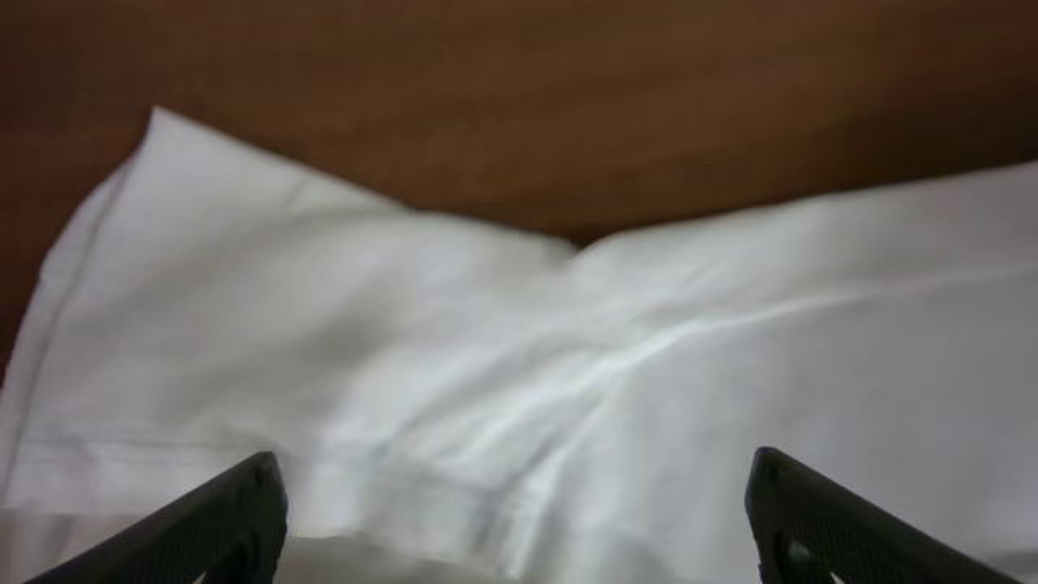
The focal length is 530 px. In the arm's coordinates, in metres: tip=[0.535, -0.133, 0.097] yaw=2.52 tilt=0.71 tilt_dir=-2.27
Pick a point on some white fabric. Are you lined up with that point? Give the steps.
White fabric: pixel (513, 396)
Spot straight below the gripper: (498, 452)
Offset right in the image ≈ 0.005 m
Offset up in the image ≈ 0.021 m
Image right, in the arm's axes = (cos(yaw), sin(yaw)) = (cos(2.52), sin(2.52)) = (-0.813, 0.582)
Image up, in the arm's axes = (-sin(yaw), cos(yaw)) = (-0.582, -0.813)
Move = offset right × image right + offset up × image up = 0.005 × (-0.813, 0.582) + 0.021 × (-0.582, -0.813) = (-0.016, -0.014) m
Target = tip + move = (0.535, -0.133) + (-0.016, -0.014) = (0.519, -0.147) m
Distance to move = √((-0.016)² + (-0.014)²) = 0.021 m
Lined up (within 0.02 m)? 0.021 ≥ 0.02, so no
